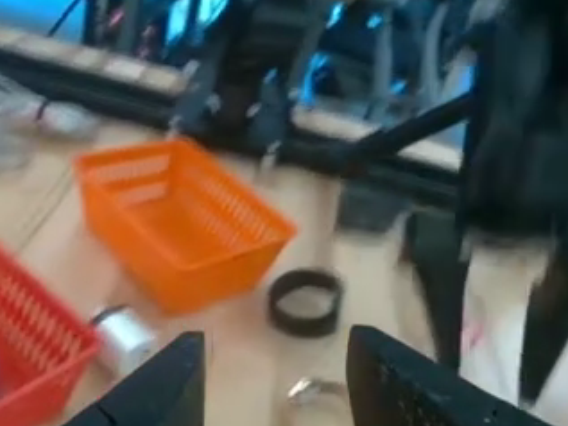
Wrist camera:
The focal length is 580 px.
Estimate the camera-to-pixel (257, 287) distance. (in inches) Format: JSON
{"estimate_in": 18.0}
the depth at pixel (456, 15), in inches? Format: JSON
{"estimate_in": 84.4}
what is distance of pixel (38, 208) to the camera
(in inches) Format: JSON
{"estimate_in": 18.3}
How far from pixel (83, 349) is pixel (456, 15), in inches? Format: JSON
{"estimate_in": 83.4}
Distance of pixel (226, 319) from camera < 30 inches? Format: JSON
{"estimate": true}
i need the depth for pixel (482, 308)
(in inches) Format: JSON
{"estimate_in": 20.5}
